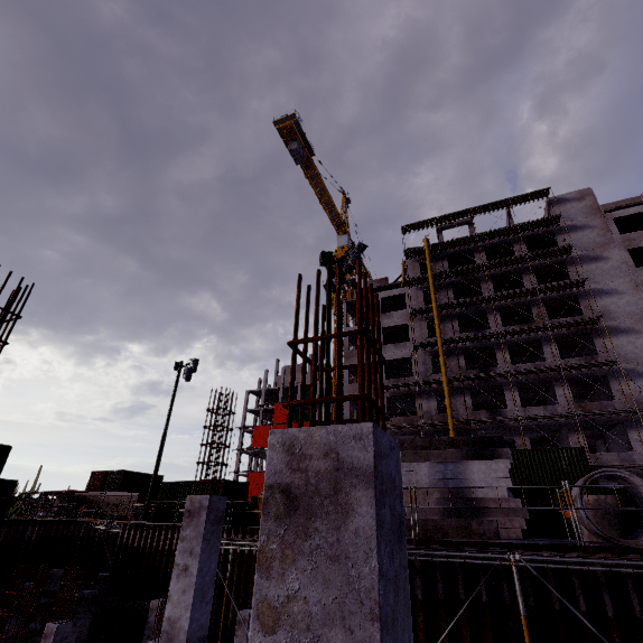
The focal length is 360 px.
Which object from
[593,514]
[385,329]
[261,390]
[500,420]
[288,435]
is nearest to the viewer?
[288,435]

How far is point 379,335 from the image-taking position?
102 inches

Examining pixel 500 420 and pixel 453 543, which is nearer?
pixel 453 543

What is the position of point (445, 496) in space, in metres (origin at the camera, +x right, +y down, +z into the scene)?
(4.43, 6.27, 12.58)

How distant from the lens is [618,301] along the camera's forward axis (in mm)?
31798

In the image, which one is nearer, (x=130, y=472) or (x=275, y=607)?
(x=275, y=607)

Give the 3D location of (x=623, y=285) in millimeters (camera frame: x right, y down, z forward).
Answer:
(27610, -3291, 32283)

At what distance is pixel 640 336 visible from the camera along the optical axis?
2989 cm

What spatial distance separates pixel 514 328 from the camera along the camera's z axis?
113 feet

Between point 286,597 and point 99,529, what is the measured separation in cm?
4207

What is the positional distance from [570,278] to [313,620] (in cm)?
4157

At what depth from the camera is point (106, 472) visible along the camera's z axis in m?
43.5

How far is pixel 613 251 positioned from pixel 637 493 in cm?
3382

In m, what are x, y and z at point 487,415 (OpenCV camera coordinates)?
(14.98, 8.44, 31.77)

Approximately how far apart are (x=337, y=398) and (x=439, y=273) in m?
39.4

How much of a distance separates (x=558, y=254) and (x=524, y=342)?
988cm

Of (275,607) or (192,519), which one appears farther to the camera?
(192,519)

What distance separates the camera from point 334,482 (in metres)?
1.73

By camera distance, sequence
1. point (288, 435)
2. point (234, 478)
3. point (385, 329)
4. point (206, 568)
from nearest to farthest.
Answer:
point (288, 435), point (206, 568), point (385, 329), point (234, 478)

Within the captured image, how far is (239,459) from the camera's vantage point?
2635 inches

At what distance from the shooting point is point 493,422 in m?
31.1

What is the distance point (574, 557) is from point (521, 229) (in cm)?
3812

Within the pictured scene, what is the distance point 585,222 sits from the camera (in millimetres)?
36524
